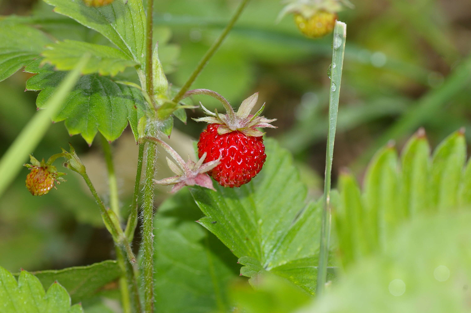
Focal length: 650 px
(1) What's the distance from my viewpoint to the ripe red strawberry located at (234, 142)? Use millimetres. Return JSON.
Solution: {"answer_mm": 112}
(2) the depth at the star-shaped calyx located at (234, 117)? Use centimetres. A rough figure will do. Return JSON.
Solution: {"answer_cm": 11}
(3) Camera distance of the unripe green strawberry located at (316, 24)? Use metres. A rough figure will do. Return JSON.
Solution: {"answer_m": 0.14}
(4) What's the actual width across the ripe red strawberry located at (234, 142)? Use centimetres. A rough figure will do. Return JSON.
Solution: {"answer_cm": 1}
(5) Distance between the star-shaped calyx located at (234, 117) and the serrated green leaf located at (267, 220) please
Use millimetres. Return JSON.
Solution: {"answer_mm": 22}
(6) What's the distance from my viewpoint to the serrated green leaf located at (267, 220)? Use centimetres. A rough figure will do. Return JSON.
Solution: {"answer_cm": 12}
